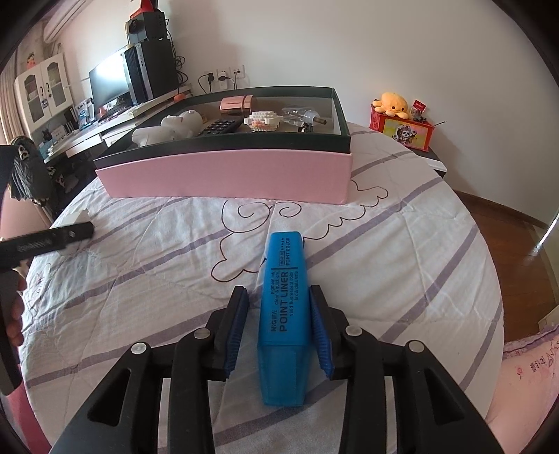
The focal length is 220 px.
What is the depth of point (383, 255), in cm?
12.9
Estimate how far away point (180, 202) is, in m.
0.186
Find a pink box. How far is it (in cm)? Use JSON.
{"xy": [227, 174], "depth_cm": 16.6}
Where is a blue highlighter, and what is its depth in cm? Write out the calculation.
Location: (284, 310)
Opposite edges: (259, 318), (311, 320)
Size in pixels = √((311 - 259)² + (320 - 318)²) = 52 px
Physical size ≈ 2.4 cm
Depth = focal length × physical size / size in pixels = 220 × 2.4 / 52 = 10.2 cm
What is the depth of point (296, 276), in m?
0.113
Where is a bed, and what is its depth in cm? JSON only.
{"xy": [401, 279], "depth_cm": 11.5}
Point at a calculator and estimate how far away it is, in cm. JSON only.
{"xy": [218, 127], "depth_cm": 25.7}
